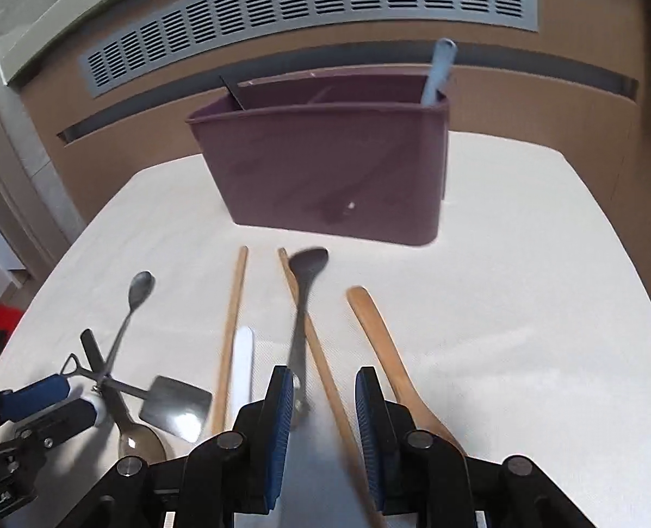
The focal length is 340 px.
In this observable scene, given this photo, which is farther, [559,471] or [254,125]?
[254,125]

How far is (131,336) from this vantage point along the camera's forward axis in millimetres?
211

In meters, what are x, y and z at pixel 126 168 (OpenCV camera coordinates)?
(-0.324, -0.164, 0.466)

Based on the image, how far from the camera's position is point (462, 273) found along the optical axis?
205 millimetres

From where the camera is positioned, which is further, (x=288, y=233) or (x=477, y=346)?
(x=288, y=233)

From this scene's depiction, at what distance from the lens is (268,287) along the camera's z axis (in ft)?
0.734

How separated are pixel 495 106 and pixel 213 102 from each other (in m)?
0.292

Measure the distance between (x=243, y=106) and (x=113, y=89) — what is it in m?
0.274

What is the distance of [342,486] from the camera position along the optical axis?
0.126 metres

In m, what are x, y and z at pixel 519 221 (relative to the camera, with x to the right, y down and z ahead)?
(0.153, -0.036, 0.232)

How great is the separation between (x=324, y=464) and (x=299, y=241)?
16.2 cm

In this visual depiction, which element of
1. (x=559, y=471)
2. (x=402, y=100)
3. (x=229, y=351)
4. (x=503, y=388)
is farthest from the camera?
(x=402, y=100)

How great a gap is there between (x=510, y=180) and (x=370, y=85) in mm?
158

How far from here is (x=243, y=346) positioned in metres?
0.190

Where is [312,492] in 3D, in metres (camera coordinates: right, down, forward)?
(-0.006, 0.102, 0.125)

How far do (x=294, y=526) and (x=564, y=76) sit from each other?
18.25 inches

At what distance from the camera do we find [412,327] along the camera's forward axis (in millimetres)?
183

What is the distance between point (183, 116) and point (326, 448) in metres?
0.430

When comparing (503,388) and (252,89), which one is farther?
(252,89)

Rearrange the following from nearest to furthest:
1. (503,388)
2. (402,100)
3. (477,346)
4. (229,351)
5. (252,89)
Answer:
(503,388) < (477,346) < (229,351) < (402,100) < (252,89)

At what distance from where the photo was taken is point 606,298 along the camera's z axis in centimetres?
16.7

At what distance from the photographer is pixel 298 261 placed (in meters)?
0.234

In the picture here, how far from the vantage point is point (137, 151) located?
44.0 centimetres
